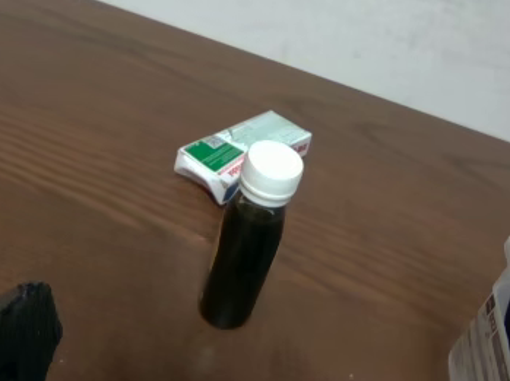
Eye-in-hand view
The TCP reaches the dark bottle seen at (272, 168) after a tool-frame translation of 0.1 cm to the right, 4.4 cm down and 12.9 cm forward.
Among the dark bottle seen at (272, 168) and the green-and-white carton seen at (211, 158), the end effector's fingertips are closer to the dark bottle.
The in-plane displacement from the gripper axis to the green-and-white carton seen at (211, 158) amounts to 4.5 cm to the left and 10.1 cm down.
